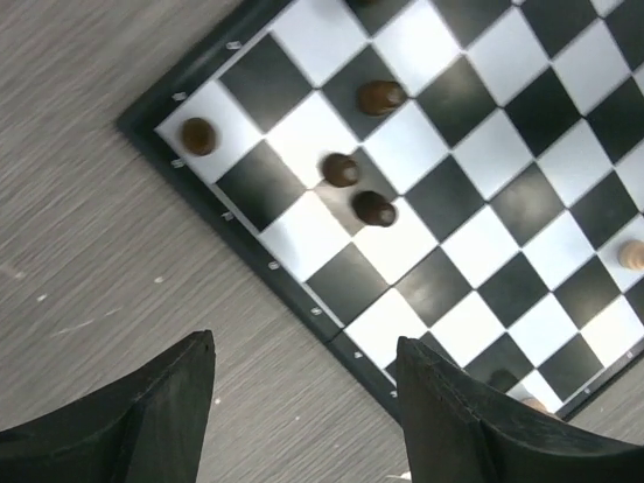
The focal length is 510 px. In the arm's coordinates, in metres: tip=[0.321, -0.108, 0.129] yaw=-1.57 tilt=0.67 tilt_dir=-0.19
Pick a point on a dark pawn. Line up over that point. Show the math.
Dark pawn: pixel (375, 210)
Where the gripper would land: (273, 276)
Gap right in the image ≈ 0.044 m
Gap up in the image ≈ 0.033 m
Image right, in the arm's axes = (cos(yaw), sin(yaw)) = (cos(-1.57), sin(-1.57)) = (0.001, -1.000)
Image up, in the arm's axes = (-sin(yaw), cos(yaw)) = (1.000, 0.001)
Move = gap right * image right + gap up * image up = 0.044 * (0.001, -1.000) + 0.033 * (1.000, 0.001) = (0.033, -0.044) m
Target = tip + move = (0.321, -0.108) + (0.033, -0.044) = (0.354, -0.152) m
Length of the move = sqrt(0.033^2 + (-0.044)^2) = 0.055 m
Already lined up (within 0.02 m)? 0.055 >= 0.02, so no
